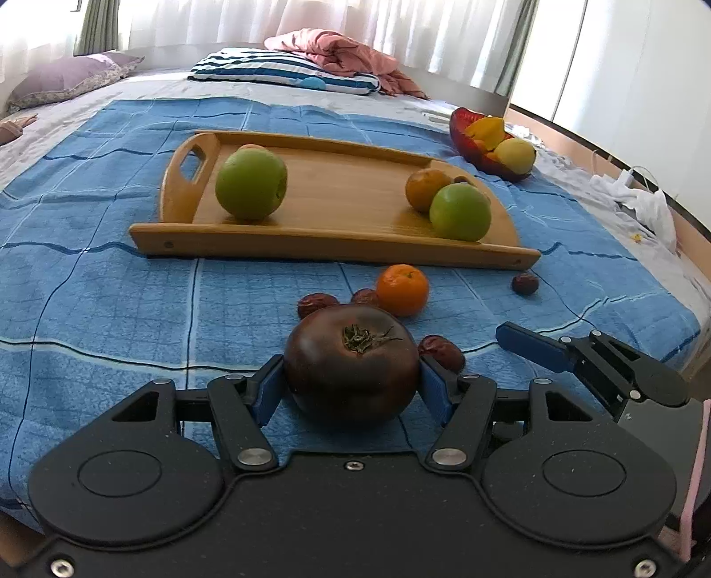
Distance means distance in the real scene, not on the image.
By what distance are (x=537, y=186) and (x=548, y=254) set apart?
0.35m

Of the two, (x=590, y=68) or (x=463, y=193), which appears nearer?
(x=463, y=193)

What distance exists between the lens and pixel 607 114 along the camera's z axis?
960mm

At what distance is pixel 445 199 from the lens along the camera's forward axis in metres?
0.28

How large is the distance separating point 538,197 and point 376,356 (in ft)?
1.94

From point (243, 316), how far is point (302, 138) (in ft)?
1.02

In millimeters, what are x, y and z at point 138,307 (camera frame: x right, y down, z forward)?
(-134, 17, 174)

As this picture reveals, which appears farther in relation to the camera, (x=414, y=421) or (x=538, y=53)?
(x=538, y=53)

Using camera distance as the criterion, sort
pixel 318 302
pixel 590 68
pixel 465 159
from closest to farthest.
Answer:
pixel 318 302 < pixel 465 159 < pixel 590 68

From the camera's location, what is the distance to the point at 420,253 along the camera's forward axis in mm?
273

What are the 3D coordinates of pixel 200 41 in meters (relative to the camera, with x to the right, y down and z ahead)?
(-0.750, -1.168, 1.177)

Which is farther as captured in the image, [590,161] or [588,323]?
[590,161]

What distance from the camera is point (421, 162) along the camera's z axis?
1.569 ft

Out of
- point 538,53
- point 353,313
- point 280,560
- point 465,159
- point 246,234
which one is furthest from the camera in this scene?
point 538,53

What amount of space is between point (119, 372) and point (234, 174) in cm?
16.3

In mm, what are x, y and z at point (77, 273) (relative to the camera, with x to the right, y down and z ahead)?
(-201, -5, 179)

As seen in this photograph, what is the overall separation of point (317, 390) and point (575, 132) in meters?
1.62

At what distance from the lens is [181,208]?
9.62 inches

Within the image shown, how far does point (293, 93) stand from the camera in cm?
87.5

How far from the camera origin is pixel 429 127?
2.325 feet

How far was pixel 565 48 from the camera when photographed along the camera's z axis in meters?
1.07

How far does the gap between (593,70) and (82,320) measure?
5.807 ft

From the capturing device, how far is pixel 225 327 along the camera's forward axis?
0.595 feet
